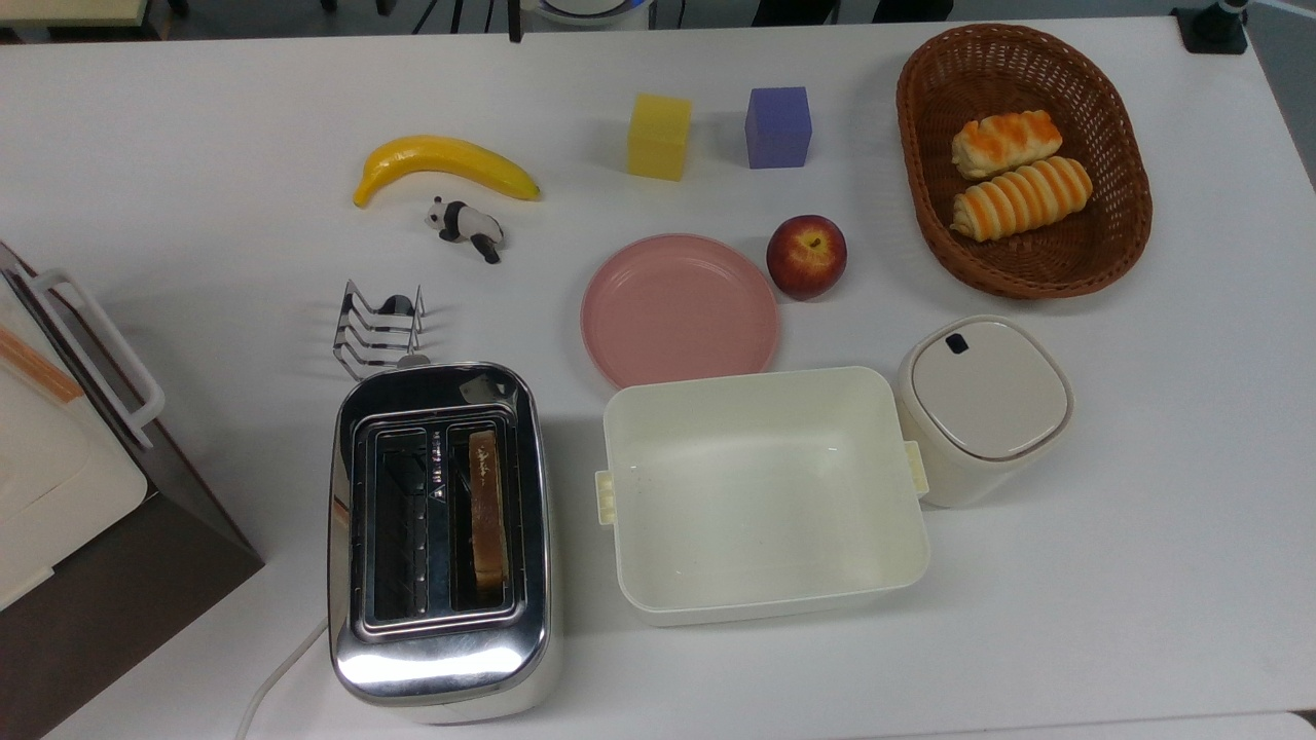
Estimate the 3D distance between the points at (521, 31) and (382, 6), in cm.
9.6
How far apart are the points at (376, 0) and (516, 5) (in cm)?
9.9
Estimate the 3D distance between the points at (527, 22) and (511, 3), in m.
0.018
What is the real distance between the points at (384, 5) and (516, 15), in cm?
9.4
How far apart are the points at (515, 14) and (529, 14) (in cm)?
1.2
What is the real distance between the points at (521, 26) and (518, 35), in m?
0.007
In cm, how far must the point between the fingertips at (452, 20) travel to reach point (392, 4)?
4.3
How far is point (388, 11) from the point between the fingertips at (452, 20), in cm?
4.4
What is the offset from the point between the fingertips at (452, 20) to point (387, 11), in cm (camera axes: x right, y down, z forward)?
-4.4, -0.3, -0.6
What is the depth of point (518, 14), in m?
0.611
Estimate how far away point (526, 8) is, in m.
0.607
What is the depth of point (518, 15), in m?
0.612
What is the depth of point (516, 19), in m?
0.610
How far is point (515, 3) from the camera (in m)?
0.601
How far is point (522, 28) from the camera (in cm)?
62.0
